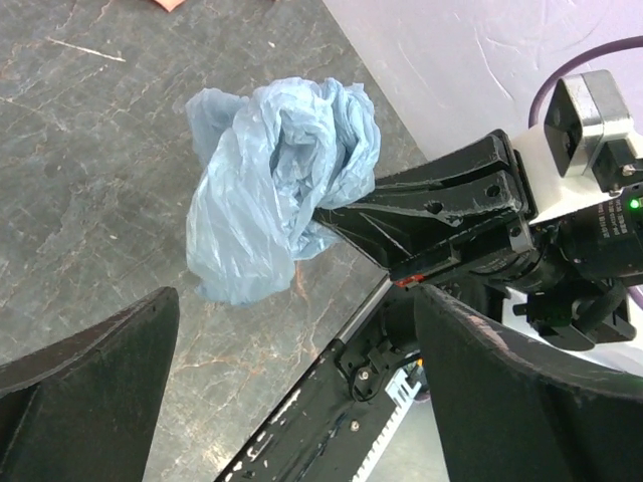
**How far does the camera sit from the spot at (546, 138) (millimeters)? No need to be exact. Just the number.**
252

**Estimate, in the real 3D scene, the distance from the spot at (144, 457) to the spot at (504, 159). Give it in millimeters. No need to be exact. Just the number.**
232

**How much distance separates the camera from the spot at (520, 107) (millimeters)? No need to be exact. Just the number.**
614

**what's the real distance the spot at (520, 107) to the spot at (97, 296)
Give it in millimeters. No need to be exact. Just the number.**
580

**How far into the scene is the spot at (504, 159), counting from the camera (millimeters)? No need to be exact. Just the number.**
254

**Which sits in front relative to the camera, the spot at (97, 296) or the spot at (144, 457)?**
spot at (144, 457)

